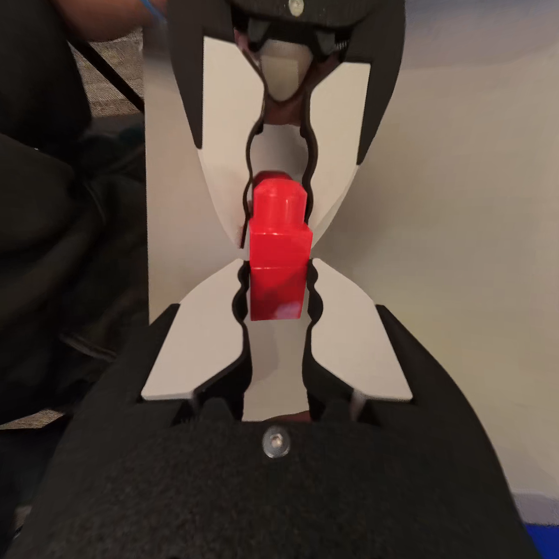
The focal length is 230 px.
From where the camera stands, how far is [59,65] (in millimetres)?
254

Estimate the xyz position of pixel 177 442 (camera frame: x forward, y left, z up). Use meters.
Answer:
(0.049, 0.021, -0.034)

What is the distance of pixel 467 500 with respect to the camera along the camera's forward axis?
0.04 metres

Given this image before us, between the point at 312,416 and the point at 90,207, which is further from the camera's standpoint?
the point at 90,207

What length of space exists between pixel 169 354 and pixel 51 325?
36.3 cm

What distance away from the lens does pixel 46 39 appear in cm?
23.4

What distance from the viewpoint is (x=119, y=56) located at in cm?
102.0

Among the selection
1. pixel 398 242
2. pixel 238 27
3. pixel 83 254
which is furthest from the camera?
pixel 83 254

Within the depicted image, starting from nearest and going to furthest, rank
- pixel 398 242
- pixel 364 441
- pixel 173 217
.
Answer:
pixel 364 441, pixel 398 242, pixel 173 217

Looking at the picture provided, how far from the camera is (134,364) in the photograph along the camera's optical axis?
0.226 ft

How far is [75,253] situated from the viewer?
300mm

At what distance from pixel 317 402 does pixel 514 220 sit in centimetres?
26.4

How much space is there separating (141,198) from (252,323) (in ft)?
0.88

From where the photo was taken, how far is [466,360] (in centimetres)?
23.3

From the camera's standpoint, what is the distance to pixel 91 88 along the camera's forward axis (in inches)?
40.76

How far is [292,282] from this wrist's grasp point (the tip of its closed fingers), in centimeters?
2.0

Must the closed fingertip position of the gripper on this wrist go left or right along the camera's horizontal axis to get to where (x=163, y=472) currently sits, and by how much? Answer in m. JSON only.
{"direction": "left", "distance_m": 0.021}

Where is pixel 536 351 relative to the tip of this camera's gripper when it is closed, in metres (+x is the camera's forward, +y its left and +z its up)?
(0.083, -0.248, -0.080)

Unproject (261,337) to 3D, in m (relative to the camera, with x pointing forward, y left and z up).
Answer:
(0.253, 0.020, -0.063)

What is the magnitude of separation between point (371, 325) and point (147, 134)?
0.31 meters

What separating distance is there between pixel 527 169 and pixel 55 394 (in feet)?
2.14

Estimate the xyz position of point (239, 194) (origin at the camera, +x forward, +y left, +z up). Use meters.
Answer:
(0.123, 0.021, 0.044)

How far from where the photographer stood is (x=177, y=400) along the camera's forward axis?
61mm

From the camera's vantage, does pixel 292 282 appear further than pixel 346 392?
Yes

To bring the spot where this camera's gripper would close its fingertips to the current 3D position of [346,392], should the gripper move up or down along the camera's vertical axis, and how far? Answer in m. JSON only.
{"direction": "down", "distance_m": 0.041}

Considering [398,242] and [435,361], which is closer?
[435,361]

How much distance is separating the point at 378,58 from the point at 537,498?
0.39 metres
